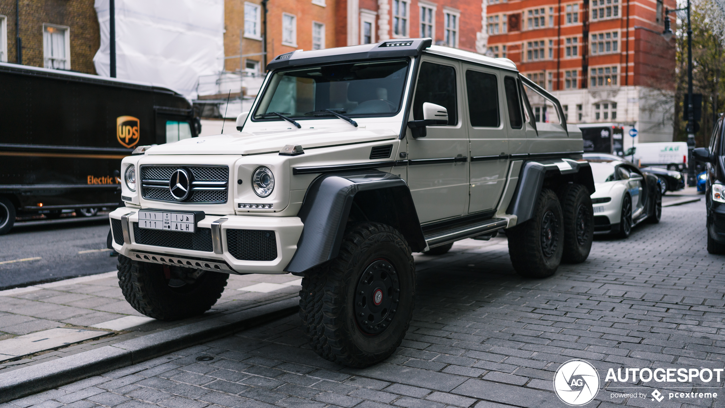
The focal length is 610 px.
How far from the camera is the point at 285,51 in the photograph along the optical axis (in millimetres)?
33531

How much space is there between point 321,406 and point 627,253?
7.04 m

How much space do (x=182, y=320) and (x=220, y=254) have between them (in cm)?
170

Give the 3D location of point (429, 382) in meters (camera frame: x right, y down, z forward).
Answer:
(0.43, 1.16, 3.96)

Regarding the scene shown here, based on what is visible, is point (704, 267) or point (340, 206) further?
point (704, 267)

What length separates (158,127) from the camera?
15.5m

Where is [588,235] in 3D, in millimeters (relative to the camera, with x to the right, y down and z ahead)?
(3093, 426, 8344)

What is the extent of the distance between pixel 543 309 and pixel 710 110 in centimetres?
5792

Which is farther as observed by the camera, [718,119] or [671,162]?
[671,162]

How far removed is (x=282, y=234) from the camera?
3854 mm

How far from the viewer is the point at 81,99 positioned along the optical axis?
44.7 feet

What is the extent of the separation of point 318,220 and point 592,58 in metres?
64.3

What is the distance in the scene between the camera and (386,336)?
14.5 feet

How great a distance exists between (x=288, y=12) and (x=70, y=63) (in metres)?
12.4

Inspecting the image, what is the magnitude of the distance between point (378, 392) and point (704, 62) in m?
53.7

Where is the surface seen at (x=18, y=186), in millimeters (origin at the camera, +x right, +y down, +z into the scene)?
(-7133, -372, 12625)

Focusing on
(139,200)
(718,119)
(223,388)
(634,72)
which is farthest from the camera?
(634,72)

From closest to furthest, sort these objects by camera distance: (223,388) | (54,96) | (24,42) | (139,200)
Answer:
1. (223,388)
2. (139,200)
3. (54,96)
4. (24,42)

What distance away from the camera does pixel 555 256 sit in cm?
739

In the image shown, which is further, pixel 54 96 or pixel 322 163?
pixel 54 96

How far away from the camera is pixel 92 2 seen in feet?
78.2

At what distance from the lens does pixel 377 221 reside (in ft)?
15.7

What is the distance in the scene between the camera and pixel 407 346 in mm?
4777
